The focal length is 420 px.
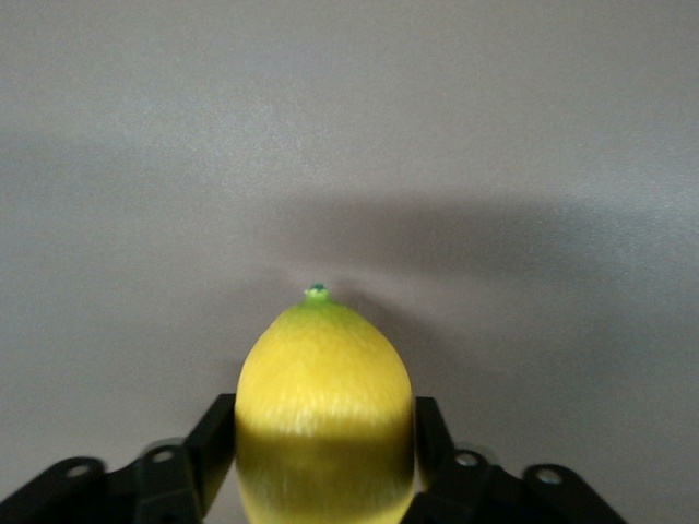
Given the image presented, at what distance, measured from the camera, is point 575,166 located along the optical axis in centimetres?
17.2

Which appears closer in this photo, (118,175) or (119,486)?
(119,486)

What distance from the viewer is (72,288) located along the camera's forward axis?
19.1 cm

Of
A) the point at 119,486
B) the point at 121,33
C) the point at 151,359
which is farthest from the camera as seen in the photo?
the point at 151,359

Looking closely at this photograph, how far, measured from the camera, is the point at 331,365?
0.425ft

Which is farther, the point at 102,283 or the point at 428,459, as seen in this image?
the point at 102,283

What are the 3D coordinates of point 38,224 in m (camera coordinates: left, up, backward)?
(0.139, 0.019, -0.186)

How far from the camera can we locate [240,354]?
19.2cm

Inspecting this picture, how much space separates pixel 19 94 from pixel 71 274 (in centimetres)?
7.8

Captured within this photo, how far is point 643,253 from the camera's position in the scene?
17.7 centimetres

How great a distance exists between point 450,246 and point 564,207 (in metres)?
0.049

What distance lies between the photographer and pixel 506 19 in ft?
0.538

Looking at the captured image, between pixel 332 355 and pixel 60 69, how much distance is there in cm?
16.5

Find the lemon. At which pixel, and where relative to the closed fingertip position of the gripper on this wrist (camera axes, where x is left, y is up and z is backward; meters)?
(324,409), offset (-0.002, 0.021, 0.042)

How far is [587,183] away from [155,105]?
0.597ft

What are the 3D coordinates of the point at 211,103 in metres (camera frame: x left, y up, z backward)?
(0.059, 0.068, -0.174)

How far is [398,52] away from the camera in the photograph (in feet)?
0.551

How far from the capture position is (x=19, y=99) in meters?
0.177
